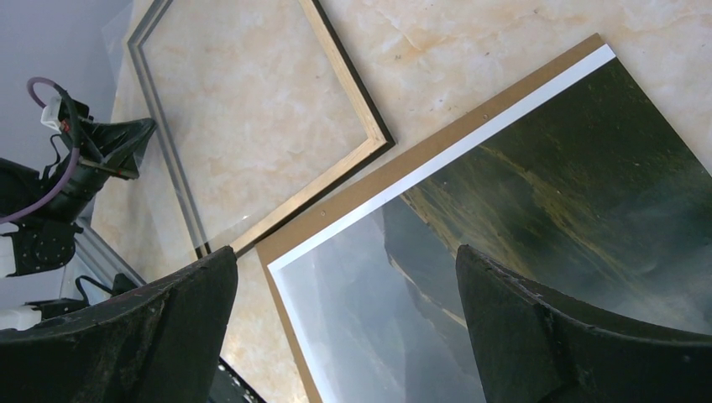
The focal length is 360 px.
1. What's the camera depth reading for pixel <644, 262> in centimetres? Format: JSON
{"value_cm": 25.5}
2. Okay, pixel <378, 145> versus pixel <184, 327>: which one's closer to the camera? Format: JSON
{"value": "pixel <184, 327>"}
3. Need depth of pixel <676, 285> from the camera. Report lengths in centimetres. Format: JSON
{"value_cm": 24.7}
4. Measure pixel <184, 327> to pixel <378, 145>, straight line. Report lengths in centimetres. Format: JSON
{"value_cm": 28.2}
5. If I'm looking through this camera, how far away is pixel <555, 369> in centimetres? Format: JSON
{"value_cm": 7.7}
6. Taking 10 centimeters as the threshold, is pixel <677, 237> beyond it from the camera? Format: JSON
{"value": true}
